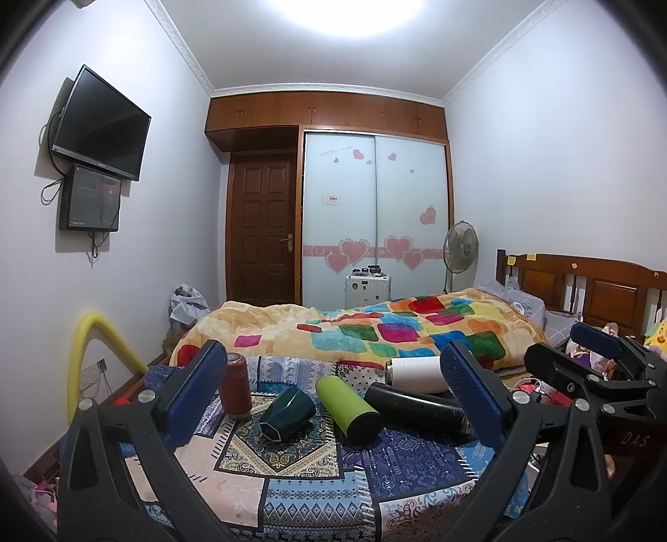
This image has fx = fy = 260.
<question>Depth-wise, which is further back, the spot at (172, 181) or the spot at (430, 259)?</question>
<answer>spot at (430, 259)</answer>
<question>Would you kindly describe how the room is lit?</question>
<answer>Brightly, by a ceiling light</answer>
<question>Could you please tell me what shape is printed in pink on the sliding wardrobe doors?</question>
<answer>Heart shapes</answer>
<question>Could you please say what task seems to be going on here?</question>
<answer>A gripper seems to be getting ready to pick up one of the bottle-like items lying on the patterned cloth.</answer>
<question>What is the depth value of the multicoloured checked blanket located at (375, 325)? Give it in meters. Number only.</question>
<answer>1.02</answer>
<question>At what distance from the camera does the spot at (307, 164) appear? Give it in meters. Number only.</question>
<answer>2.30</answer>
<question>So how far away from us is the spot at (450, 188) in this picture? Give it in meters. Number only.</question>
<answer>2.37</answer>
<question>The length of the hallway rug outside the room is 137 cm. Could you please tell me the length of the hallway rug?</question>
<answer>137 cm</answer>
